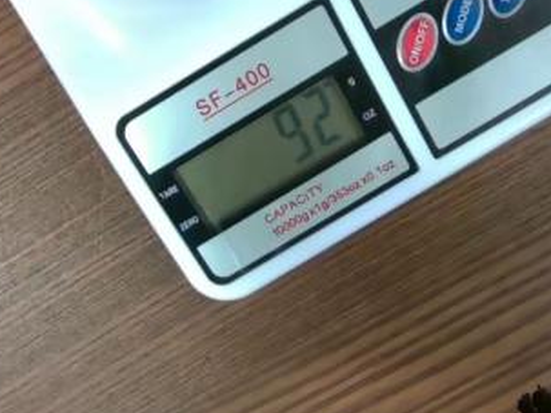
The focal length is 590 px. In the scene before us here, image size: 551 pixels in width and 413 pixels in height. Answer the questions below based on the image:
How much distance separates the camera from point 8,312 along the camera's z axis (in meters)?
0.186

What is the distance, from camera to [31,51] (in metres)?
0.179

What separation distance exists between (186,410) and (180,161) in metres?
0.083

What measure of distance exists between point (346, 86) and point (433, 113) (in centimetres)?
2.6

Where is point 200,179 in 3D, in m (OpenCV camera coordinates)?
(-0.021, -0.008, 0.164)

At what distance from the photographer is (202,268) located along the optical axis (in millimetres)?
169

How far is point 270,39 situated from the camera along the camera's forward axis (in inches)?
6.26

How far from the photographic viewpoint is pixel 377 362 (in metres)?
0.190

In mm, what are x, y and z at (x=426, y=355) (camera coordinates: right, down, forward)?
(48, 48, 190)

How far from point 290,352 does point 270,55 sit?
0.092 meters

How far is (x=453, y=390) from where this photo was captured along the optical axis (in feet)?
0.627

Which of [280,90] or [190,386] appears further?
[190,386]

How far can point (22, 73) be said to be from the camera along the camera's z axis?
179mm

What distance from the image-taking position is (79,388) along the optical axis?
189mm

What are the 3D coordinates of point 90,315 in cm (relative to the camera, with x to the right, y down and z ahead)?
(-5.9, 3.5, 18.7)

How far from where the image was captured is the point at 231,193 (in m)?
0.166

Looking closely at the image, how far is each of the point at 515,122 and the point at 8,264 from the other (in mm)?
159

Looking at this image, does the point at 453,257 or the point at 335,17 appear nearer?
the point at 335,17

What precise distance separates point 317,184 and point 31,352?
106 millimetres

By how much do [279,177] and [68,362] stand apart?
9.2cm

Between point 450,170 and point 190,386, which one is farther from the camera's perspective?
point 190,386
